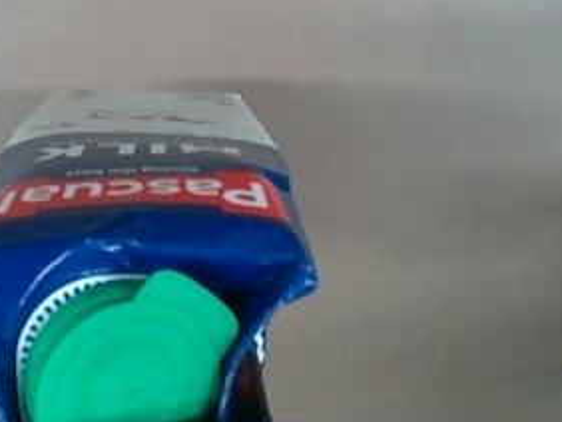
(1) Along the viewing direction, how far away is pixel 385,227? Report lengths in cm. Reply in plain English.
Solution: Its depth is about 46.3 centimetres.
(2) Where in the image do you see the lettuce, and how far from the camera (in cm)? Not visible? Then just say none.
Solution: none
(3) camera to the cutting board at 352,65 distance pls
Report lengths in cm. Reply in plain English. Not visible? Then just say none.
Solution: none
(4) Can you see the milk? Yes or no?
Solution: Yes
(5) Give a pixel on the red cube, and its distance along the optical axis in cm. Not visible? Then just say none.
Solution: none
